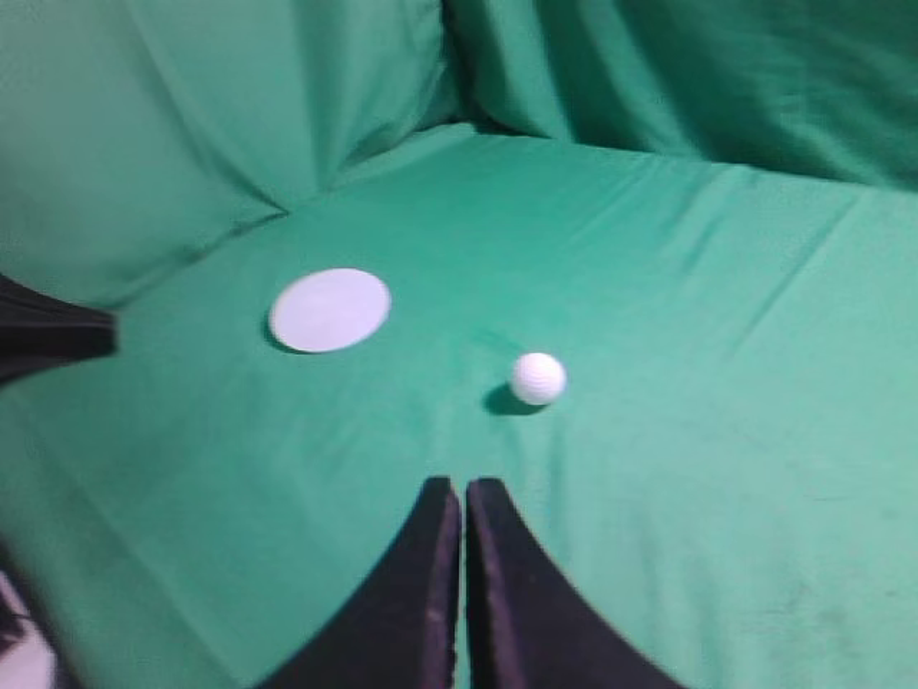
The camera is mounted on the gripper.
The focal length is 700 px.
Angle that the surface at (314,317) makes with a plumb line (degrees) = 85
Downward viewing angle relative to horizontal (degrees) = 37
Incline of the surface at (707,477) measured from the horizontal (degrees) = 0
